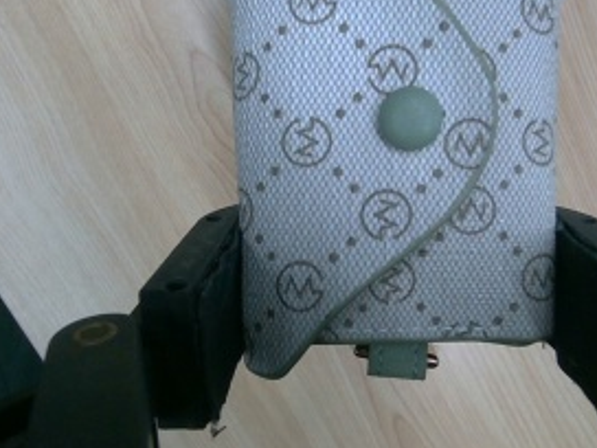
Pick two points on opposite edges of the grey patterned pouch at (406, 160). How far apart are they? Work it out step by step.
Physical size ~ 5.4 cm
Edge pixels: (240, 160), (554, 160)
Apparent size = 554 - 240 = 314 px
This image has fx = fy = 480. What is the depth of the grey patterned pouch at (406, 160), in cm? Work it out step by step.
Distance = focal length * physical size / apparent size = 480 * 5.4 / 314 = 8.3 cm
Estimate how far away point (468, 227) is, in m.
0.081
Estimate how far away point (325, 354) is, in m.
0.249
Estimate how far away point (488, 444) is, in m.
0.271
